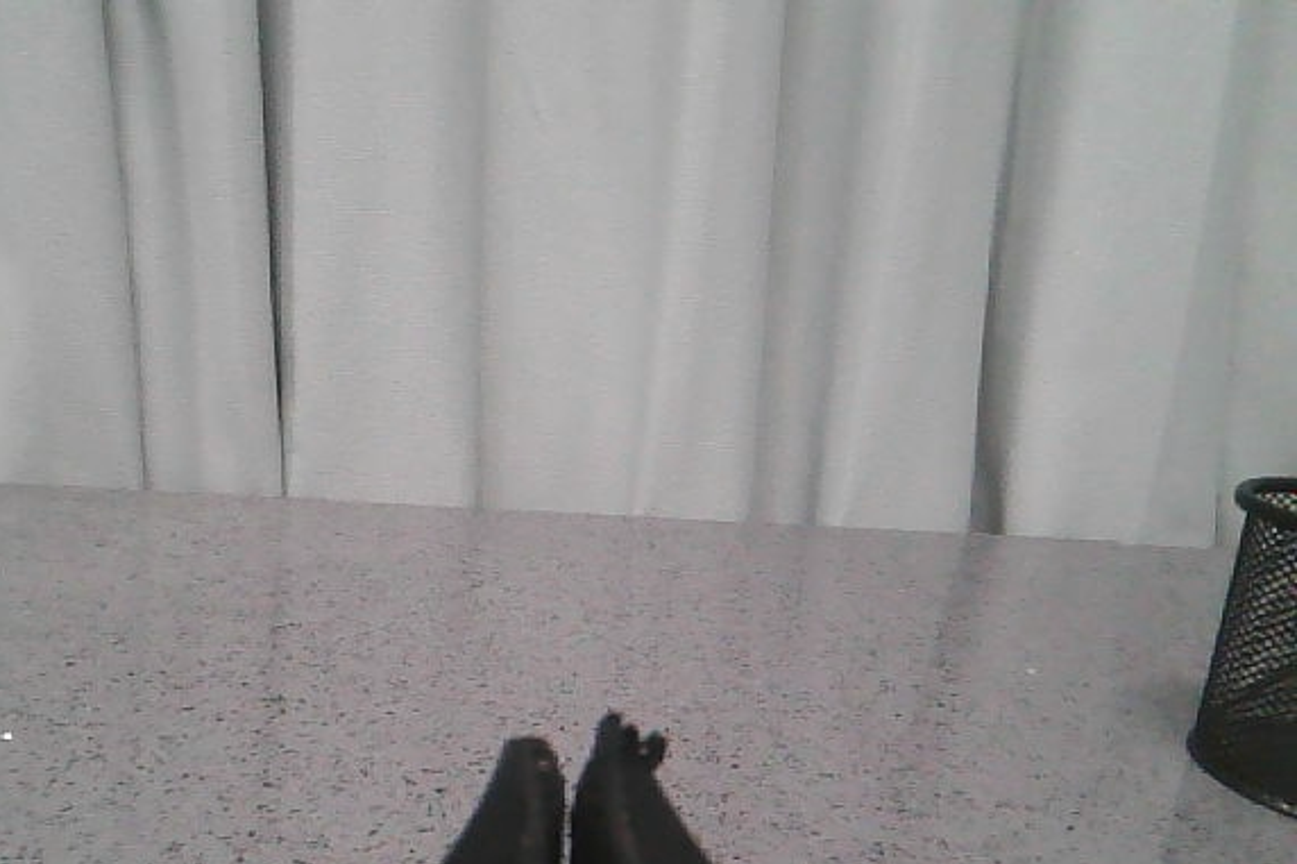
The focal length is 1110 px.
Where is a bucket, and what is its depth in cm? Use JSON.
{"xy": [1264, 642], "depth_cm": 37.5}
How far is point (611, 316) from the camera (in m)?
0.621
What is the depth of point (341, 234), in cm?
57.9
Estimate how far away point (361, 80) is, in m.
0.560
